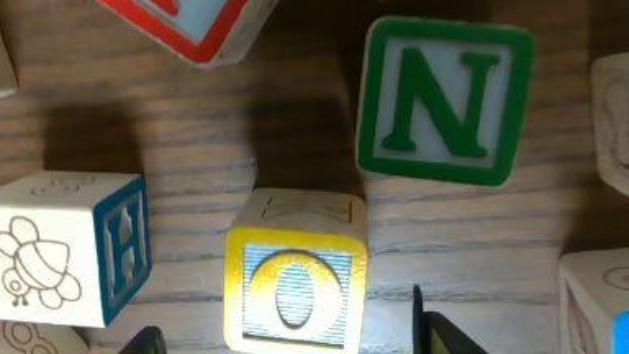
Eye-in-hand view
point (271,335) vs point (144,261) nearer: point (271,335)
range point (144,261) to point (267,164): 4.3 cm
d(point (271,335), point (582,99)): 9.0 cm
point (177,148) depth from viewpoint: 13.9 cm
